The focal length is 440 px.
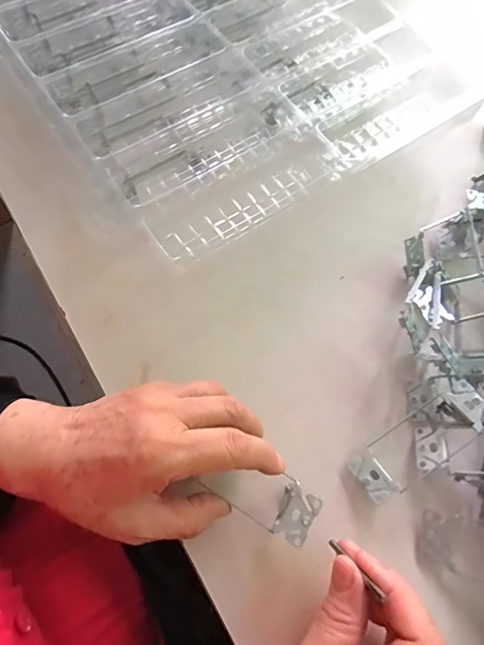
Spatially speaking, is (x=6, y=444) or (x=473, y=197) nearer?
(x=6, y=444)

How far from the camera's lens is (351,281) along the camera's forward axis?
1.271ft

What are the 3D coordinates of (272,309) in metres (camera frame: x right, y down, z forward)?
(0.024, -0.011, 0.361)

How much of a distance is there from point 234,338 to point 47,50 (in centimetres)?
32.6

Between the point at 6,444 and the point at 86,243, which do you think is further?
the point at 86,243

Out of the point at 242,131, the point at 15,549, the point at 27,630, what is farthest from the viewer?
the point at 242,131

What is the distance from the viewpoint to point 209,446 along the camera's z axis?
0.842 ft

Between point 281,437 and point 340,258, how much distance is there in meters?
0.16

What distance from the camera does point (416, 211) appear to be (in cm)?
42.1

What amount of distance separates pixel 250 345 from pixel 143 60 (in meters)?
0.29

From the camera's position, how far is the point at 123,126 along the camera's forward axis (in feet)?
1.25

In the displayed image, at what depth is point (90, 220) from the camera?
14.60 inches

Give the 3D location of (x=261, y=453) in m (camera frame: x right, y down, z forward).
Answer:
(0.011, 0.079, 0.277)

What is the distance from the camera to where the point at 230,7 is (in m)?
0.42

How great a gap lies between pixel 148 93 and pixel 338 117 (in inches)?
6.95

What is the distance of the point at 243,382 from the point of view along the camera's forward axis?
0.35 metres

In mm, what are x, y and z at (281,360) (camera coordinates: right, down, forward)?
(31, 29, 357)

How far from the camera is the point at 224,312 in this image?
0.35 m

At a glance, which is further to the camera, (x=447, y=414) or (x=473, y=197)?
(x=473, y=197)

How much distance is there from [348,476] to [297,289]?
0.15 meters

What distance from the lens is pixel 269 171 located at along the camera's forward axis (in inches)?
14.81

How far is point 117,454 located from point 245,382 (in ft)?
0.42

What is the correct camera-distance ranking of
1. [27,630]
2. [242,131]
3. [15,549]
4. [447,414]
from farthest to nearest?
[242,131], [447,414], [15,549], [27,630]
